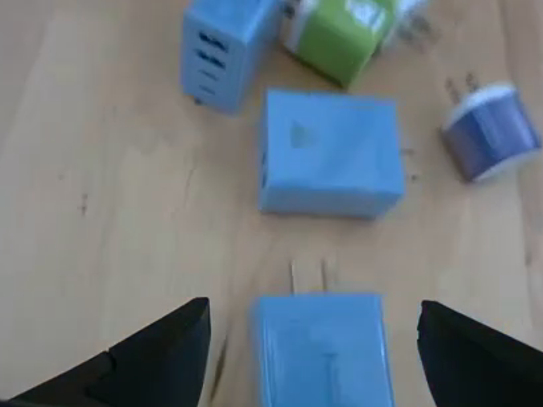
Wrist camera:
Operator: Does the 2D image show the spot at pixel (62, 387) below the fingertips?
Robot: Yes.
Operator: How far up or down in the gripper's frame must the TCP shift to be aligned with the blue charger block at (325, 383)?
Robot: Down: 1.4 in.
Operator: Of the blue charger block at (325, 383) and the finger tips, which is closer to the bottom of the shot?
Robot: The blue charger block at (325, 383).
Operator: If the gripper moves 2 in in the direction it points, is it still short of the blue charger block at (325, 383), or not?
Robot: No.
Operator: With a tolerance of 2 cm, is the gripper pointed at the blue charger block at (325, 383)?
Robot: No.
